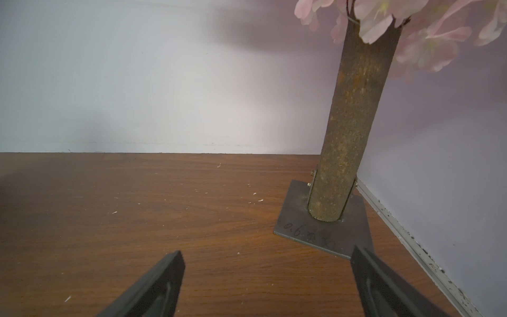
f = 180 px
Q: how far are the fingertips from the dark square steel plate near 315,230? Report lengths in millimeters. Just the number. 222
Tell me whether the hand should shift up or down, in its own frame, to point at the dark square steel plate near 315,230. down
